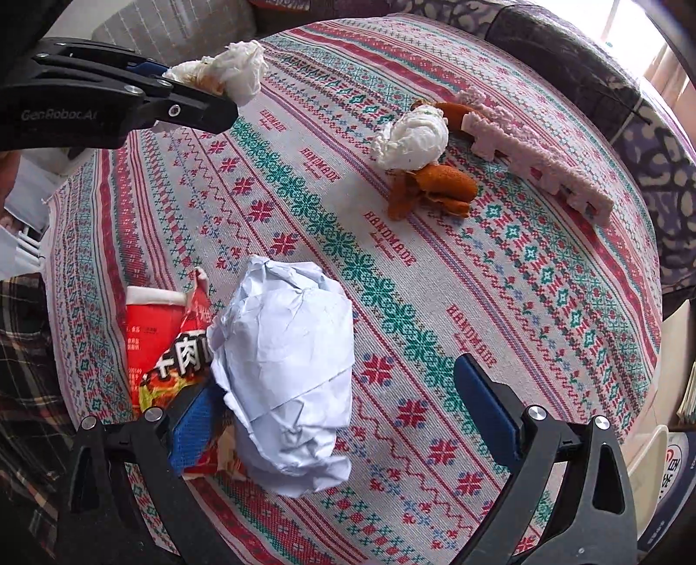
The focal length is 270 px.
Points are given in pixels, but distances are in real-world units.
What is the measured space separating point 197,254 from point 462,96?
0.248 meters

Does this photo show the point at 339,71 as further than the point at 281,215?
Yes

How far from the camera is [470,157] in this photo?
0.564 feet

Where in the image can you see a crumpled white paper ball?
[287, 374]

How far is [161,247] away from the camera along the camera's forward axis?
16.5 centimetres

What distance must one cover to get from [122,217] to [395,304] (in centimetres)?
25.1

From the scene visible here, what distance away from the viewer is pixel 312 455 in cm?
7.9

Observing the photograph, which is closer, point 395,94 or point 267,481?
point 267,481

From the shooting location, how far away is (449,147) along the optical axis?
0.175 metres

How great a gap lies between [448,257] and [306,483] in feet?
0.453

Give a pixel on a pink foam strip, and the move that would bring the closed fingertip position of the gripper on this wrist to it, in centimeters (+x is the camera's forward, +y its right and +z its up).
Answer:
[540, 157], offset (1.6, 14.2, 13.1)

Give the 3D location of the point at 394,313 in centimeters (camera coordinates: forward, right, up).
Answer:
(14.3, 2.5, -1.6)

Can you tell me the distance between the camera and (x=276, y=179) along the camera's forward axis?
0.571ft

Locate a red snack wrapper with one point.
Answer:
(171,347)

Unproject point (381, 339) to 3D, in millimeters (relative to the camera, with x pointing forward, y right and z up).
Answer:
(140, 18, -29)

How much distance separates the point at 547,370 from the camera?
126 millimetres

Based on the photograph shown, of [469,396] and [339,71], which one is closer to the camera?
[469,396]

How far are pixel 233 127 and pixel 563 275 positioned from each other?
0.293 meters

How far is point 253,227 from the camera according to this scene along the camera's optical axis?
16.4 centimetres

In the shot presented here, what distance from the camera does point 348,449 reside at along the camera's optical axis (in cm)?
12.4
